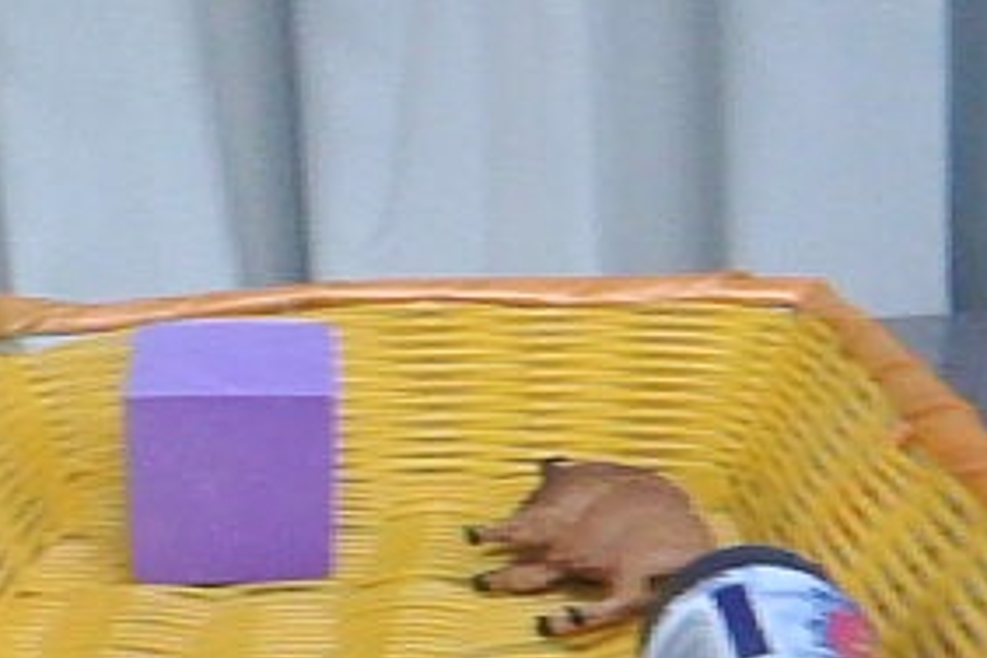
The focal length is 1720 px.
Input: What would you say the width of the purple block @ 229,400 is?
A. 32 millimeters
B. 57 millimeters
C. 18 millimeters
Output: B
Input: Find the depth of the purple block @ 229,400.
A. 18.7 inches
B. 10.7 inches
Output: A
